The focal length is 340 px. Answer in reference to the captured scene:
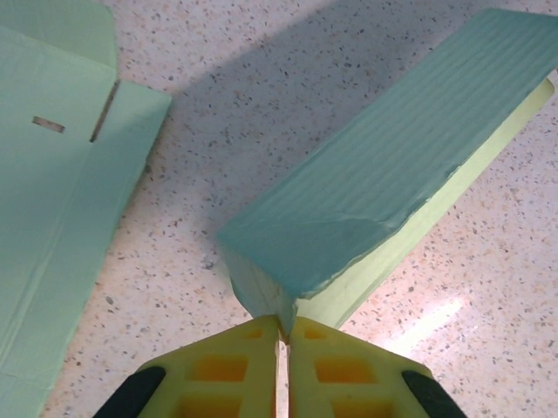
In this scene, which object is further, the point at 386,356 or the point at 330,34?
the point at 330,34

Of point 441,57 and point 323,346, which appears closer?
point 323,346

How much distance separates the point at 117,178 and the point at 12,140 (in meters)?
0.069

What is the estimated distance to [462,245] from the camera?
0.237m

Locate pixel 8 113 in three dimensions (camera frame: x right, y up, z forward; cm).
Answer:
(-17.0, 6.0, 21.1)

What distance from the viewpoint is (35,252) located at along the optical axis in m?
0.207

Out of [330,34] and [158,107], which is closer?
[158,107]

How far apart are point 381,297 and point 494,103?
0.489 ft

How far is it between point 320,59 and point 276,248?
0.598ft

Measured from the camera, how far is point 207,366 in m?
0.070

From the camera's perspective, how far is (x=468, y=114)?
11.4 centimetres

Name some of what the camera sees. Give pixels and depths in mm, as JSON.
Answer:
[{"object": "box", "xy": [392, 166], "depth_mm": 110}, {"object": "flat sheet", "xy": [61, 219], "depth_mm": 210}]

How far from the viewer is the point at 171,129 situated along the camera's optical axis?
222 mm

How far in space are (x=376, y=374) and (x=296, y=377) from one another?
0.015 m

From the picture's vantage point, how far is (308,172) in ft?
0.383

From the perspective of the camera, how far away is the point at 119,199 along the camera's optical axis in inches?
8.30

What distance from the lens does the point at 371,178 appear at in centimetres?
10.9

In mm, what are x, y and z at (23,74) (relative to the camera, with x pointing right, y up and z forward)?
(-163, 85, 214)
